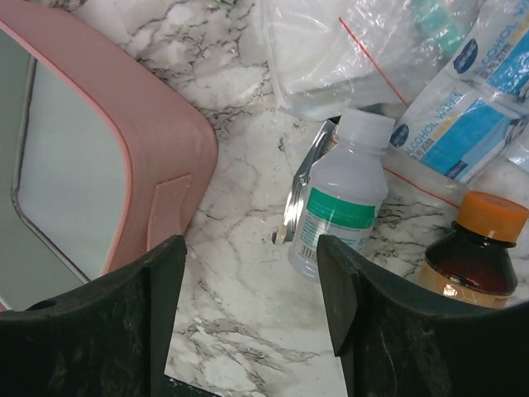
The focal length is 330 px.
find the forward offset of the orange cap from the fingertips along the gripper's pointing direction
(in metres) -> Roughly 0.009 meters
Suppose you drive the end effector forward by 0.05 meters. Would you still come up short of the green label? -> No
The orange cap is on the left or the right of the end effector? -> Right
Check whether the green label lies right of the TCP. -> Yes
